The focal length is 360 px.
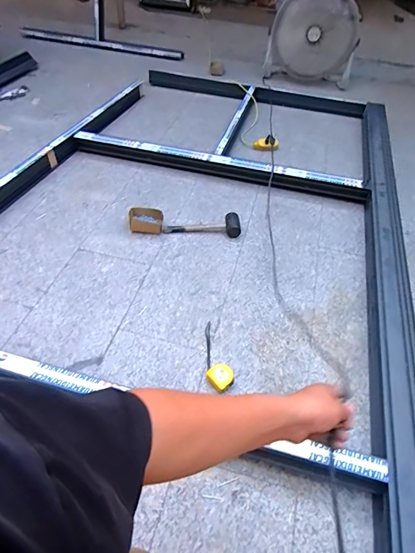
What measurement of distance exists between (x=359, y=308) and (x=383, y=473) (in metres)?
0.568

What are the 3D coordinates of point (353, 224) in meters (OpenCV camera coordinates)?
(0.632, -0.226, 1.568)

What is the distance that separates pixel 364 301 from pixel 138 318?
78.8 cm

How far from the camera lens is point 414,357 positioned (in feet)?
3.402

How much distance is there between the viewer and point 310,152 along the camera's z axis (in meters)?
2.012

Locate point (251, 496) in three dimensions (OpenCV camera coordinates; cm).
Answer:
(10.3, 51.8, 85.6)

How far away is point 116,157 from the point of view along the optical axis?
1780 mm

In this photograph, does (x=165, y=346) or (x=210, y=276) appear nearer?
(x=165, y=346)

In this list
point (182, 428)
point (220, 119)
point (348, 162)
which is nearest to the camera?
point (182, 428)

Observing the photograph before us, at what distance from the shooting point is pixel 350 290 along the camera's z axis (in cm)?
131.3

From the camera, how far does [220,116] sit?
2.188 m

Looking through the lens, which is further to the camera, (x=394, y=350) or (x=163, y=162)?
(x=163, y=162)

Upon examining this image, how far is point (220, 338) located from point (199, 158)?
963 mm

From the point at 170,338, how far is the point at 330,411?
695 millimetres

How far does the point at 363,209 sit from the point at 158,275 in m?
1.006

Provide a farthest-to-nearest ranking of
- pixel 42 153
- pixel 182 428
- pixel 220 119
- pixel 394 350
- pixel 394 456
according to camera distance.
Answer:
pixel 220 119
pixel 42 153
pixel 394 350
pixel 394 456
pixel 182 428

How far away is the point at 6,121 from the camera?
2029 mm

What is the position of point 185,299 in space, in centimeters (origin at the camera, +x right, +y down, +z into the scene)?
(-7.4, 7.8, 124.2)

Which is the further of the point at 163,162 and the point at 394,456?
the point at 163,162

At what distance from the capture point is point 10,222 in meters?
1.465

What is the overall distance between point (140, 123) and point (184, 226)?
37.75 inches

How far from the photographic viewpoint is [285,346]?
1.137 meters

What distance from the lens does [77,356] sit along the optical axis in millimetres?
1072
